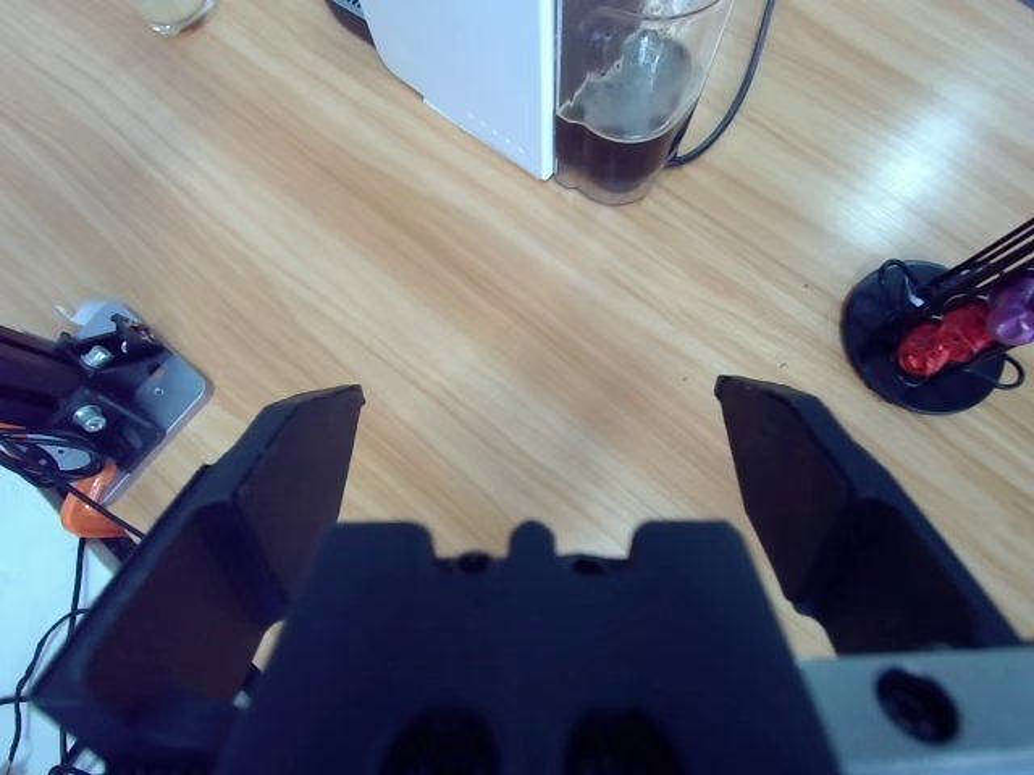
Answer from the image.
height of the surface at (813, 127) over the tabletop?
0 mm

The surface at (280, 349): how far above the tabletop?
0 mm

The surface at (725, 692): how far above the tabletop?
279 mm

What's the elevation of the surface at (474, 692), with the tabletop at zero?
279 mm

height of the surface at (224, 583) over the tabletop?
247 mm

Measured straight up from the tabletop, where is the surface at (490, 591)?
271 mm

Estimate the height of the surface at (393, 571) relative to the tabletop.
269 mm

